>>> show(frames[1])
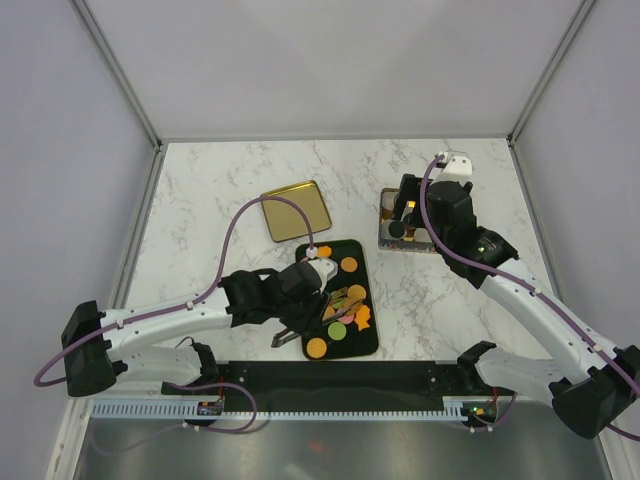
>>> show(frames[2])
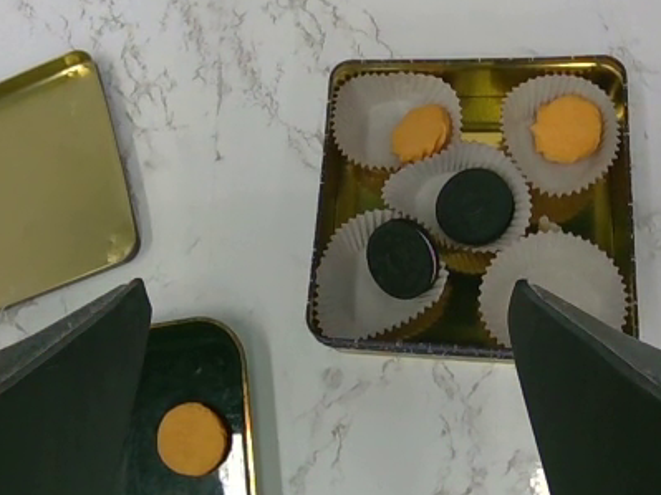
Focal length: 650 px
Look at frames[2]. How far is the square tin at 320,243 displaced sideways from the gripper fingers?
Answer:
0.4 centimeters to the left
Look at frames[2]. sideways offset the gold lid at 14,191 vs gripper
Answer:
23.3 centimeters to the left
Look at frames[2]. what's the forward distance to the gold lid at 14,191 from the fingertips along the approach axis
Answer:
approx. 24.2 centimeters
